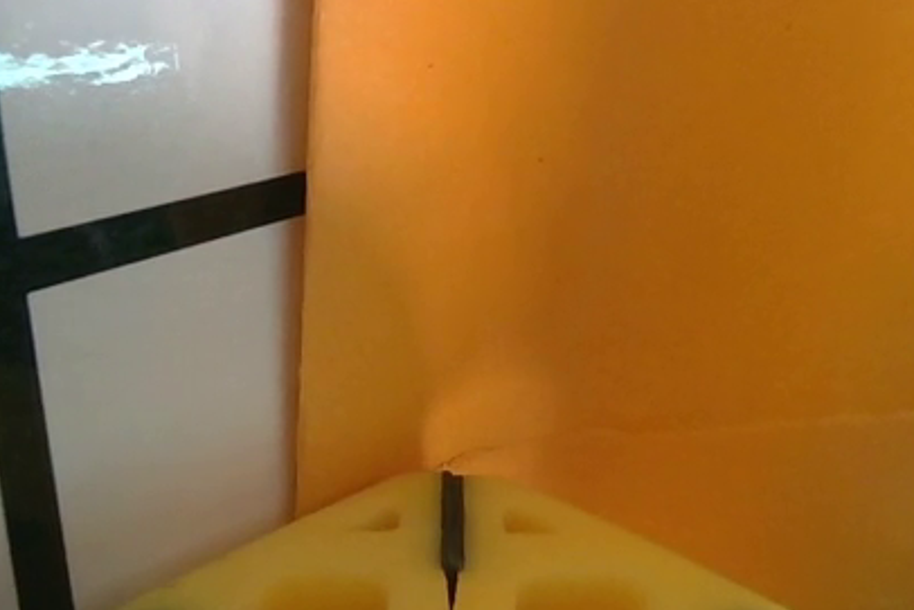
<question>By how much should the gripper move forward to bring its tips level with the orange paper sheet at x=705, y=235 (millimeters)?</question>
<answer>~19 mm</answer>
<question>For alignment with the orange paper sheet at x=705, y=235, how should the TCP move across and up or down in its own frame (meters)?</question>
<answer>Right by 0.028 m, up by 0.024 m</answer>
